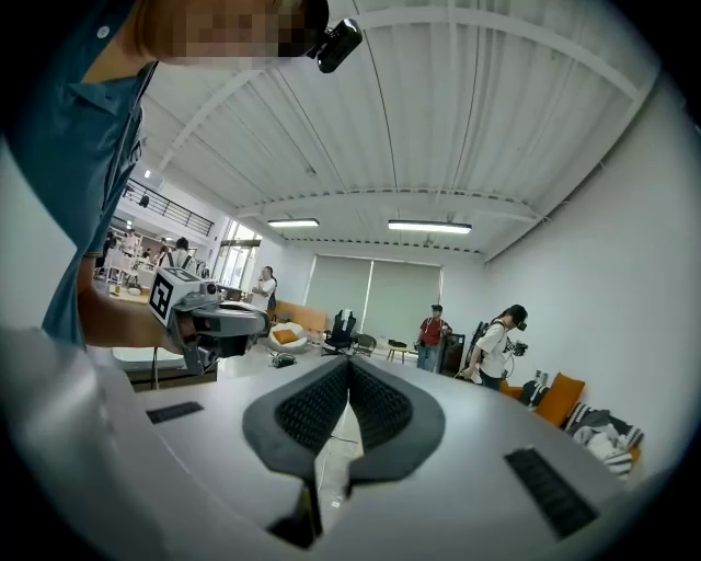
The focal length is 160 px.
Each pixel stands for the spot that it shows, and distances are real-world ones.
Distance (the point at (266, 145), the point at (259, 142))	0.10 m
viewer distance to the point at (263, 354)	2.72 m
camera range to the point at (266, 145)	1.48 m
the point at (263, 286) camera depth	2.95 m
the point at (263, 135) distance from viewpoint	1.34 m
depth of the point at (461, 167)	1.37 m
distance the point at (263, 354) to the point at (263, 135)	3.37 m
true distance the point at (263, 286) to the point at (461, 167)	3.54 m
